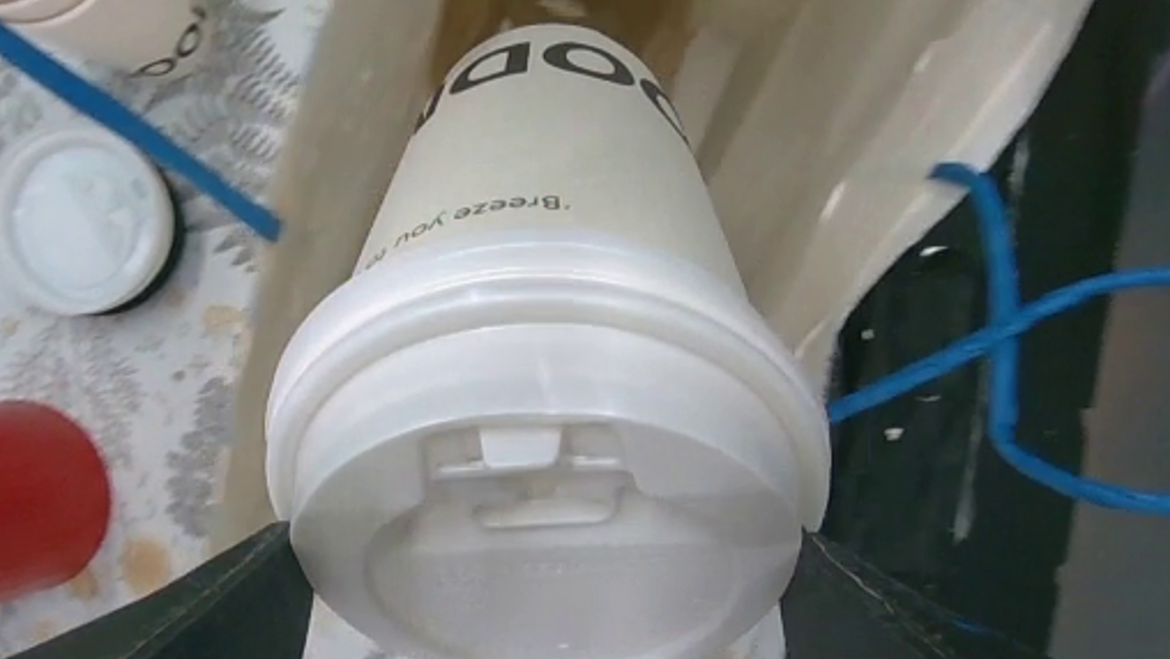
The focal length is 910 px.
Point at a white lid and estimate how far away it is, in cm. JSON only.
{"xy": [79, 213], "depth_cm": 45.2}
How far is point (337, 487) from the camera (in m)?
0.12
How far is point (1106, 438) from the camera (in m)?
0.45
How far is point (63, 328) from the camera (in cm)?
48.8
